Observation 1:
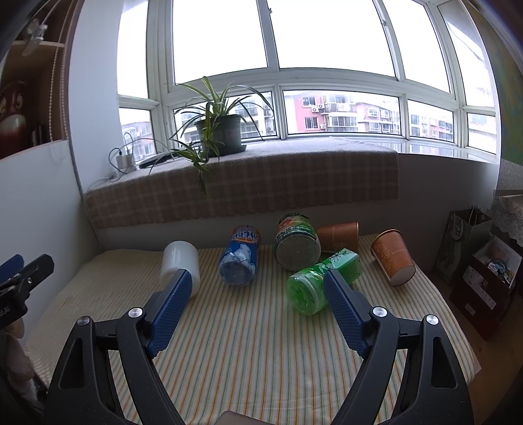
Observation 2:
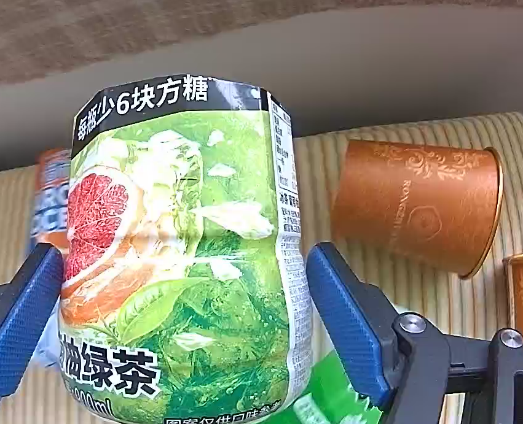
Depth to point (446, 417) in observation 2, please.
189 millimetres

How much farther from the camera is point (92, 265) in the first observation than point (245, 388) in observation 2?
326 millimetres

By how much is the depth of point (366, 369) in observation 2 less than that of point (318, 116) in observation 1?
987 millimetres

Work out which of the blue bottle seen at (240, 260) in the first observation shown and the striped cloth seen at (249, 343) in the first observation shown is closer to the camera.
the striped cloth

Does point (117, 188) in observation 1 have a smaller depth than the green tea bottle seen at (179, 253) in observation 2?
nope

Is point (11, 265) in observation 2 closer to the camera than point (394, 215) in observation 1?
yep

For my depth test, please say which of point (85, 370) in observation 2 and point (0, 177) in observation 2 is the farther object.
point (0, 177) in observation 2

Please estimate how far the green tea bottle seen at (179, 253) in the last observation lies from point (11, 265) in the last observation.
217 millimetres

